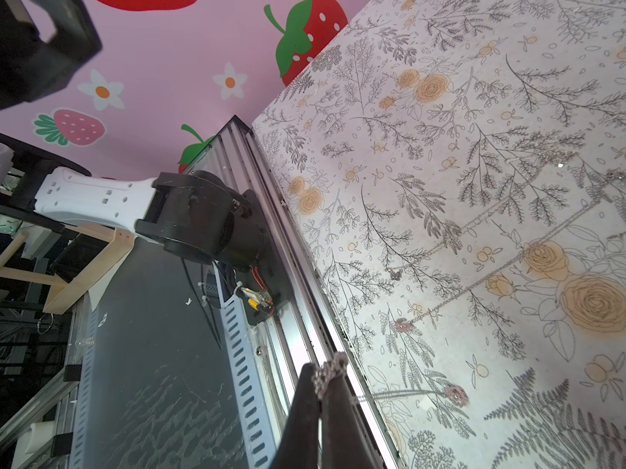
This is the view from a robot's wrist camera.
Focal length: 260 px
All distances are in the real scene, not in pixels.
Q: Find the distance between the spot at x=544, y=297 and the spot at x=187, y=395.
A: 41.4 cm or so.
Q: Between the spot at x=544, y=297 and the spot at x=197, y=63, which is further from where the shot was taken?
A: The spot at x=197, y=63, I'd say.
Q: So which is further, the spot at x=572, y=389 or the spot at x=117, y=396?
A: The spot at x=117, y=396 is farther.
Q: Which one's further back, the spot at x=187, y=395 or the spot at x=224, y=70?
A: The spot at x=224, y=70 sits farther back.
